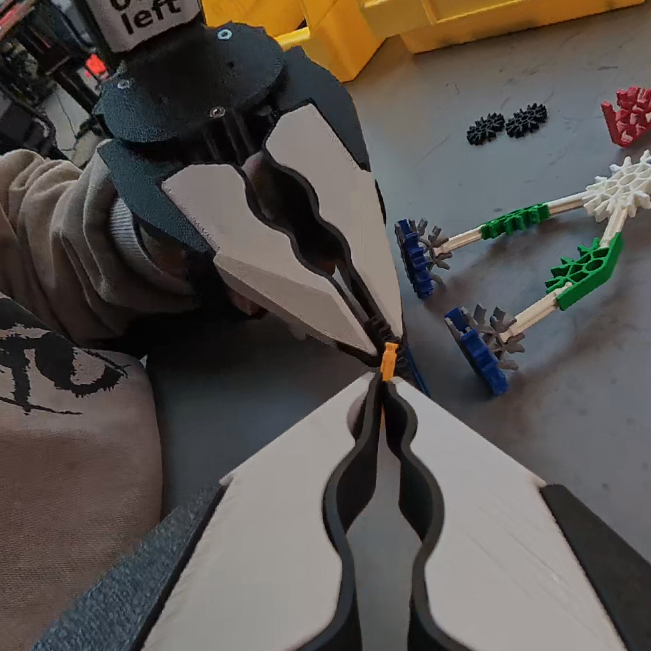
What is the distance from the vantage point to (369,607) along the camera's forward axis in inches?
7.20

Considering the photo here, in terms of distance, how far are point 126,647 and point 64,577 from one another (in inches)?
8.25

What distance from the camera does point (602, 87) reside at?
0.998 ft

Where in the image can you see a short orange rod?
(390, 360)

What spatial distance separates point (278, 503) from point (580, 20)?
382 millimetres

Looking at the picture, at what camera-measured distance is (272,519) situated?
0.09 m

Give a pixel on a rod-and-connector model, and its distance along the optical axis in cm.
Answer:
(628,185), 22.5 cm

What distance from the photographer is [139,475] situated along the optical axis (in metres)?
0.31

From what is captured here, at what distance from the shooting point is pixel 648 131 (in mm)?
258

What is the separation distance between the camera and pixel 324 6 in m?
0.48

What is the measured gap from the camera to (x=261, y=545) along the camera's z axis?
0.08m

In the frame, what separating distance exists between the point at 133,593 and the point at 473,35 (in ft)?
1.43

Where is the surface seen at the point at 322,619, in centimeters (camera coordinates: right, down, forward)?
(0.0, 4.0, 6.5)

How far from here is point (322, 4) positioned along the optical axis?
0.48 metres

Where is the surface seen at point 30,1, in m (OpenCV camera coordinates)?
(-1.685, -1.796, 3.901)
